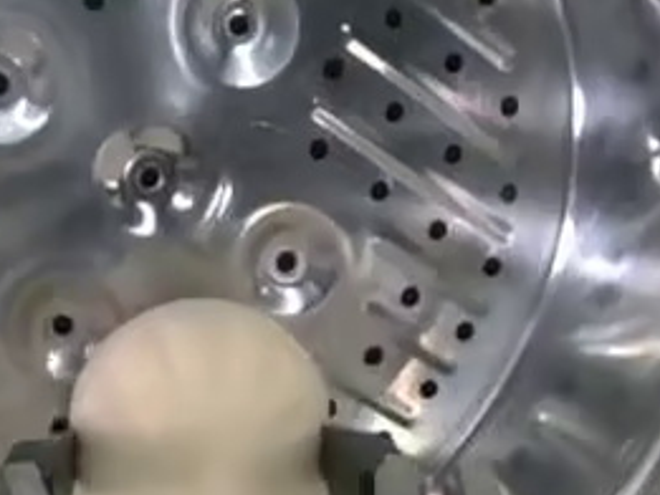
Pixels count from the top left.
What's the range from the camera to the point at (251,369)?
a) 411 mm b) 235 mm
b) 235 mm
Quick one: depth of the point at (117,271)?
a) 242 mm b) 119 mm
a) 242 mm
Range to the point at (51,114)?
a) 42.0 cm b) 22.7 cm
b) 22.7 cm
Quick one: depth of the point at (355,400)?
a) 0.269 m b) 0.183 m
a) 0.269 m
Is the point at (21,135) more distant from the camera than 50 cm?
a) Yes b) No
b) No
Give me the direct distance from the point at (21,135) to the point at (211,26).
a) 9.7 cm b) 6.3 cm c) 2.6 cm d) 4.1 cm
b) 6.3 cm
